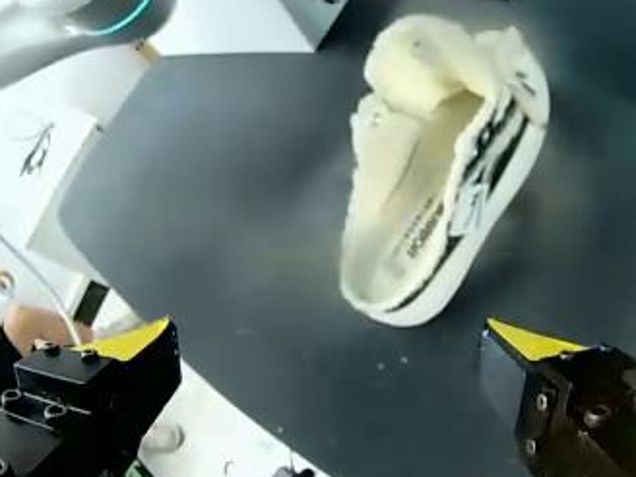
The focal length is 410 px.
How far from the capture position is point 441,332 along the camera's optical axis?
284mm

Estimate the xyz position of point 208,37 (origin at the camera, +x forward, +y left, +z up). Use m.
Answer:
(0.540, 0.166, 0.292)

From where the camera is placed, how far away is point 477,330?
0.272 metres

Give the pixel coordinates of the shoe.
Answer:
[437,181]

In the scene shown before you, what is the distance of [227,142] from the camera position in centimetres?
47.6

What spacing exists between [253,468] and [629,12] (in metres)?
1.234

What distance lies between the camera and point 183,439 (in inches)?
48.05

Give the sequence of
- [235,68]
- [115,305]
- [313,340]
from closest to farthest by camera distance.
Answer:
1. [313,340]
2. [235,68]
3. [115,305]

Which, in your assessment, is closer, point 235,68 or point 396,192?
point 396,192

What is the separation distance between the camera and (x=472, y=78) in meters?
0.251

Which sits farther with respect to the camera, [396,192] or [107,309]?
[107,309]

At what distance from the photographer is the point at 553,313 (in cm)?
24.9

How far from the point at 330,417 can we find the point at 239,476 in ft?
3.045

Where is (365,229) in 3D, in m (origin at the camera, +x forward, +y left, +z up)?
(0.291, -0.034, 0.006)

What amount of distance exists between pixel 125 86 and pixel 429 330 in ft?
4.946

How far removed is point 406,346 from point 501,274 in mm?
87

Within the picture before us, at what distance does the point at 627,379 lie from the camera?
6.3 cm

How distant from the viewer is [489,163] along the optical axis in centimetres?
25.1
